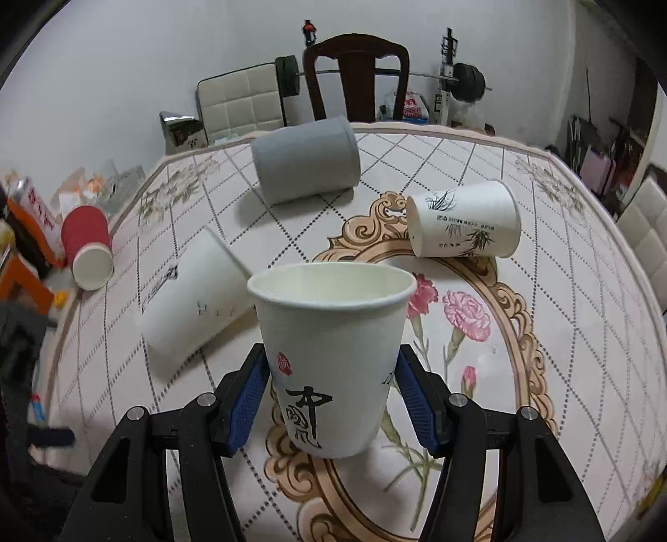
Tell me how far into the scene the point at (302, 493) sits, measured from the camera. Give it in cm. 12.2 centimeters
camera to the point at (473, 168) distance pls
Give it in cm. 31.8 centimeters
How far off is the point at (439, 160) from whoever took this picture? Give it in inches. 13.0 inches
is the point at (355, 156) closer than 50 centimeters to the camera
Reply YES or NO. YES
